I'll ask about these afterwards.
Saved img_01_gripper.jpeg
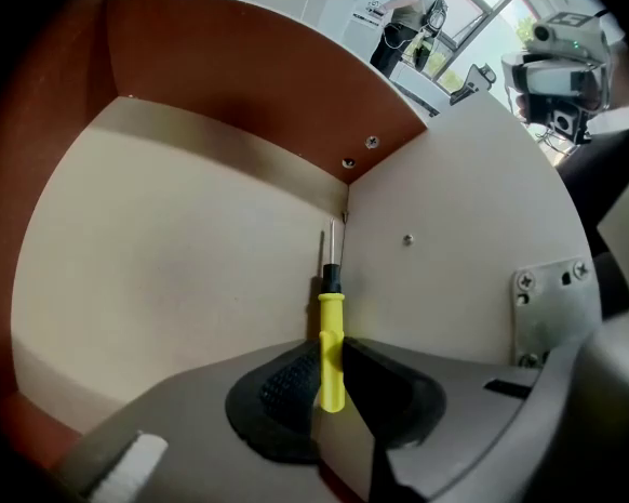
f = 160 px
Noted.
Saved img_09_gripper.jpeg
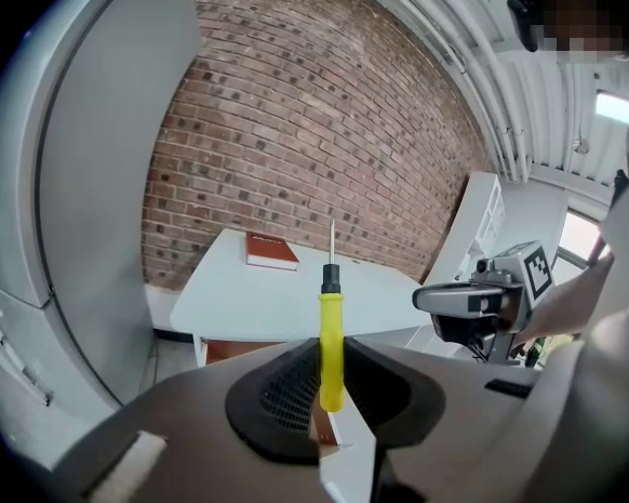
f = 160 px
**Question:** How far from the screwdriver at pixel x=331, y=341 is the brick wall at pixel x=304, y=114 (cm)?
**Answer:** 89.3 centimeters.

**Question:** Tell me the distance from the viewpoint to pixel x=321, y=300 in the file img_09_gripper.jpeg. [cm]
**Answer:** 12.3 centimeters.

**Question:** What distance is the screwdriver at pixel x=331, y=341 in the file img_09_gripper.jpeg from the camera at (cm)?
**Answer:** 11.1 centimeters.

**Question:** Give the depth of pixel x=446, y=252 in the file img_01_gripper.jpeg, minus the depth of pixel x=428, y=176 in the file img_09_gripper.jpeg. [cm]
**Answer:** -95.7 centimeters.

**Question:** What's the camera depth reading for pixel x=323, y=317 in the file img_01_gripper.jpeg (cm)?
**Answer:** 11.0 centimeters.

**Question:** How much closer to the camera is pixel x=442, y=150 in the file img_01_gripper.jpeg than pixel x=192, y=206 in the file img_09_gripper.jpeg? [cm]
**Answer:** 56.1 centimeters.

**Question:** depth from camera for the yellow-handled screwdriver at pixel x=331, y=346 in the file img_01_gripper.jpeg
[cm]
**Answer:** 10.1 centimeters.

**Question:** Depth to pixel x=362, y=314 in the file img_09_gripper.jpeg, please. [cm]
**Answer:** 43.9 centimeters.

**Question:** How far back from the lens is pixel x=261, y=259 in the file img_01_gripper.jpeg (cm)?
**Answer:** 11.1 centimeters.

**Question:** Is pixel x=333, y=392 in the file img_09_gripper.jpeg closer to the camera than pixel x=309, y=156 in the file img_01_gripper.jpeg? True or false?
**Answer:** True.

